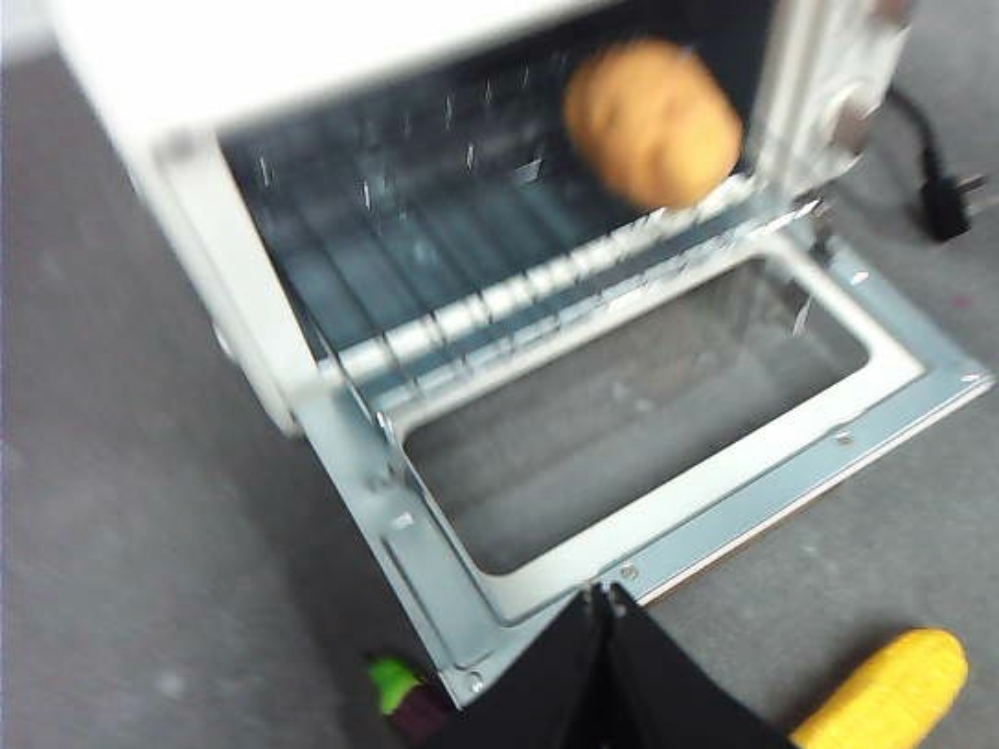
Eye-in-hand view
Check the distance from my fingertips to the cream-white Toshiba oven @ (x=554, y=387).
About 0.331 m
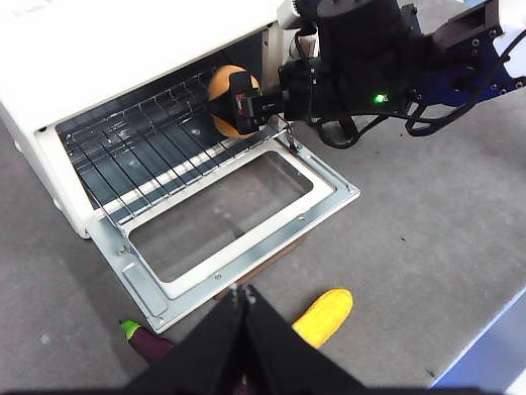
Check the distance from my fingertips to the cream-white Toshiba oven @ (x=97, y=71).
About 0.387 m
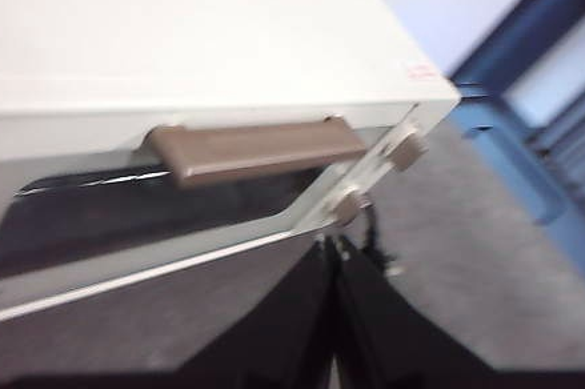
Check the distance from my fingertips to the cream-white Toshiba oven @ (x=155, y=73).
About 0.169 m
